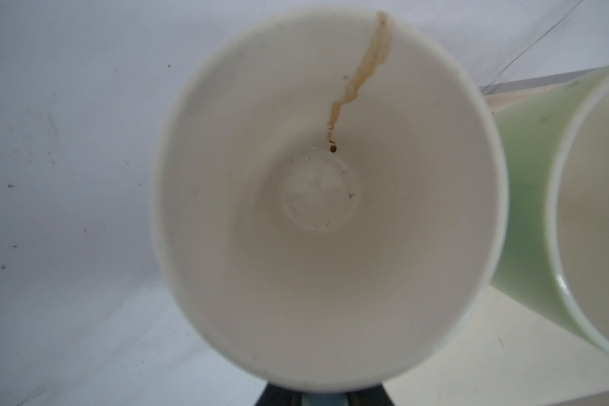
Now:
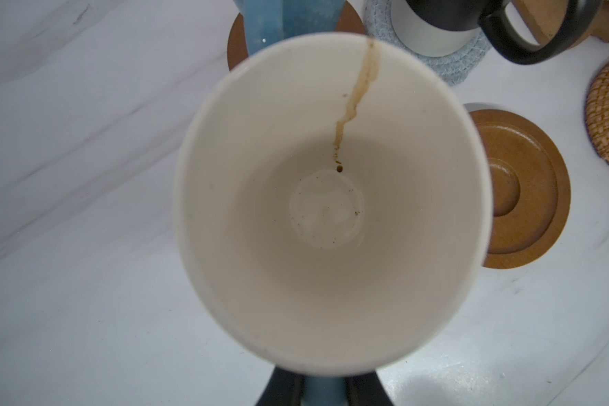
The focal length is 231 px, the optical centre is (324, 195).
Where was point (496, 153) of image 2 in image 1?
out of view
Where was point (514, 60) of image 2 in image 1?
out of view
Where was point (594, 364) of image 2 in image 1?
[558, 25]
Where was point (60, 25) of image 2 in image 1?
out of view
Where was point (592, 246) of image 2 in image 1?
out of view
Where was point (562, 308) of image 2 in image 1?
out of view
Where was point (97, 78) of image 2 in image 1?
out of view
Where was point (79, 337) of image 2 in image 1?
out of view
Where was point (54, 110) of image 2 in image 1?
out of view
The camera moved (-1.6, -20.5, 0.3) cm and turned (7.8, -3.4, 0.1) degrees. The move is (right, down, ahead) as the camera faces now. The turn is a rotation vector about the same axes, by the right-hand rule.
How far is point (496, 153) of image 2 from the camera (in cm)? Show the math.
In image 1: out of view, so can't triangulate
Depth by eye ~ 17.1 cm
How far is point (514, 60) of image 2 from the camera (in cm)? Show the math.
In image 1: out of view, so can't triangulate
Depth by eye ~ 13.2 cm
